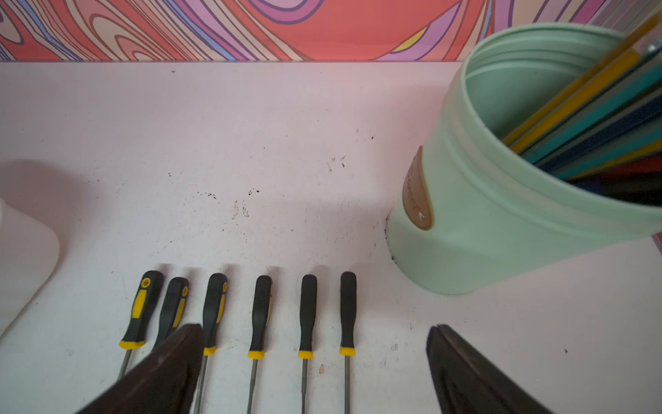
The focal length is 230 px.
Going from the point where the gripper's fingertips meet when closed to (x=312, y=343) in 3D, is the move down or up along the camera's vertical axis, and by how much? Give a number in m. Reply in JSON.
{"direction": "down", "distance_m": 0.062}

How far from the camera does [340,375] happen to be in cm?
19.5

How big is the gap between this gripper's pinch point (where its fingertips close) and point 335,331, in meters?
0.127

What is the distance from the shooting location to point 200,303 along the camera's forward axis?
0.223 m

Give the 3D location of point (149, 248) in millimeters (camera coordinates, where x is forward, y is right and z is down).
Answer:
(247, -182, 42)

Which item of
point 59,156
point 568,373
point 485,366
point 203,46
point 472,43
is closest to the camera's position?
point 485,366

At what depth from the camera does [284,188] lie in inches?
10.82

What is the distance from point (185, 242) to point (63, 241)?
135mm

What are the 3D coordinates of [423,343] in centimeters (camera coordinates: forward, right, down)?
(20.2, 9.0, 11.2)

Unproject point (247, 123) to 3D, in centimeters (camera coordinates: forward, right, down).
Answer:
(32.3, -10.2, -10.8)

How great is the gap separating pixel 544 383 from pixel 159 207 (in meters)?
0.400

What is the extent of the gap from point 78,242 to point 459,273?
37.3cm

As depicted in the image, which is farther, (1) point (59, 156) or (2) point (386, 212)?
(1) point (59, 156)

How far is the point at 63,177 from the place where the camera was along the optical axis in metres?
0.289

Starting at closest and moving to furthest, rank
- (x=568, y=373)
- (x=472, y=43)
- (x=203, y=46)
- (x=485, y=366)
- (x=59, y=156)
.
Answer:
(x=485, y=366)
(x=568, y=373)
(x=59, y=156)
(x=472, y=43)
(x=203, y=46)

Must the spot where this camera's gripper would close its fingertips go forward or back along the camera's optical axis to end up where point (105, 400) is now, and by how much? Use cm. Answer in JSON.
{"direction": "back", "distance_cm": 3.6}

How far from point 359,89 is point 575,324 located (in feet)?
1.119

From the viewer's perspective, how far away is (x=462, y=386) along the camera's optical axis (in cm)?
7.5

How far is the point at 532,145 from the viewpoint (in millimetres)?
122

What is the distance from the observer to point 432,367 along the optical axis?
0.093 metres

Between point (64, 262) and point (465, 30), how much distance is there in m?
0.593

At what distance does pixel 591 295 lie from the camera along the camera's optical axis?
0.709 ft

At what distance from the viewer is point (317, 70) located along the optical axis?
369 mm

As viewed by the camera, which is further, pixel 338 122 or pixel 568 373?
pixel 338 122

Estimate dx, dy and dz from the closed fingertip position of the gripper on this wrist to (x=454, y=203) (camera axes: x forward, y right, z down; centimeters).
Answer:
(3.0, 7.2, -5.3)

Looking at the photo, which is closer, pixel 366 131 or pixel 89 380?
pixel 89 380

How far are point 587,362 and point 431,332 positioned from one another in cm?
21.6
